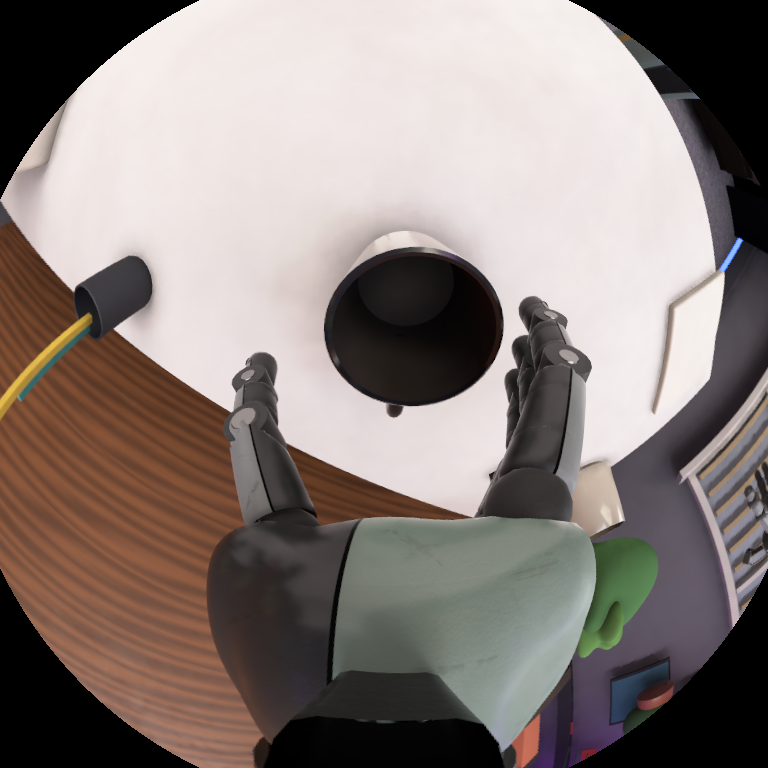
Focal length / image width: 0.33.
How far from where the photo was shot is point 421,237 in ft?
0.431

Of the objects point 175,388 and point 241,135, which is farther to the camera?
point 175,388

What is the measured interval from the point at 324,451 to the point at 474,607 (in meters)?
0.352

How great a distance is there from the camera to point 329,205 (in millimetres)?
160

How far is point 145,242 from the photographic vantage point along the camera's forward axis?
15.6 centimetres

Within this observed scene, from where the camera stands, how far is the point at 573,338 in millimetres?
223

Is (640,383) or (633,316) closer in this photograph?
(633,316)

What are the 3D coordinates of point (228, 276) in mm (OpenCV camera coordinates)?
(-144, -100, 193)

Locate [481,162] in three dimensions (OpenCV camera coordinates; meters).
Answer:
(0.073, -0.166, 0.132)

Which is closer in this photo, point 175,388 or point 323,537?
point 323,537

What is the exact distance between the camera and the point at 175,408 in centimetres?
39.6

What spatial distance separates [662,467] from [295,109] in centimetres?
191.1

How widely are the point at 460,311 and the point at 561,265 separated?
11.9 cm

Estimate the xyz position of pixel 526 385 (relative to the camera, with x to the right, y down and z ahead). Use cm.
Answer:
(6.0, 0.1, 9.7)

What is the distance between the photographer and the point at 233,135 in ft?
0.361

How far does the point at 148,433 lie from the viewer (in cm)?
32.6

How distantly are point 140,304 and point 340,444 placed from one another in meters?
0.312

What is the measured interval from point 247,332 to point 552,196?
310 millimetres

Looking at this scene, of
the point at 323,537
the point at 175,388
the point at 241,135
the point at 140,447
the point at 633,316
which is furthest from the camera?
the point at 175,388

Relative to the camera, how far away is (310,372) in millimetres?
263

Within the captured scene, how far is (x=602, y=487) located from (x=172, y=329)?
2.410ft

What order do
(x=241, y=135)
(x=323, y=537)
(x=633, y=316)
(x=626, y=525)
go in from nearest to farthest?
(x=323, y=537)
(x=241, y=135)
(x=633, y=316)
(x=626, y=525)

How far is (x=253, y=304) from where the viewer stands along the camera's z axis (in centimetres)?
21.3
